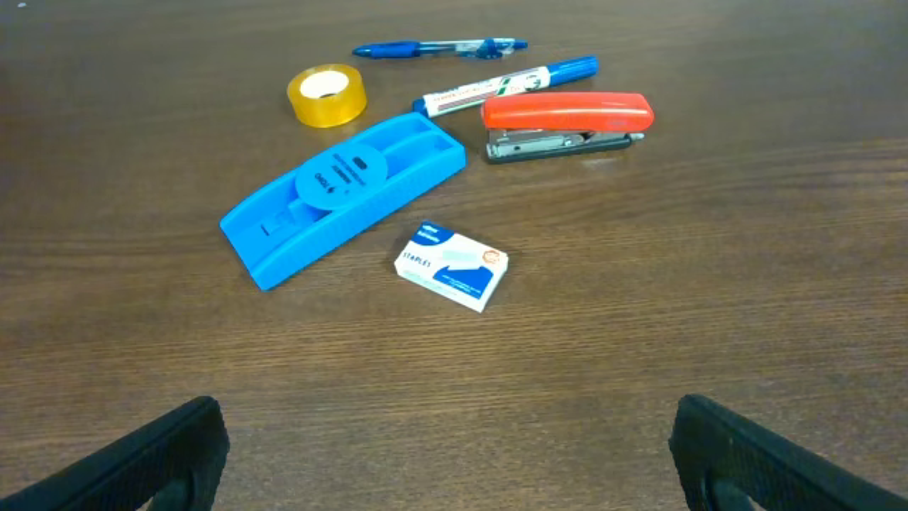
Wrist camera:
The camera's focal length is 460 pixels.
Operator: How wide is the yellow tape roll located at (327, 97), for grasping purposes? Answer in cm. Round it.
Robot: 5 cm
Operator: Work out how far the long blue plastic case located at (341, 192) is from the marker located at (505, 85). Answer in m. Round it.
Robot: 0.15 m
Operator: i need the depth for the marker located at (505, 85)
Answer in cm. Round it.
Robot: 33 cm
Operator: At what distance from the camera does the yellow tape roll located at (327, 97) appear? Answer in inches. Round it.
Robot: 13 in
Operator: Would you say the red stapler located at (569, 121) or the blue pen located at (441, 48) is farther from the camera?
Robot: the blue pen
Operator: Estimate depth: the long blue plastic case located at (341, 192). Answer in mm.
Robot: 258 mm
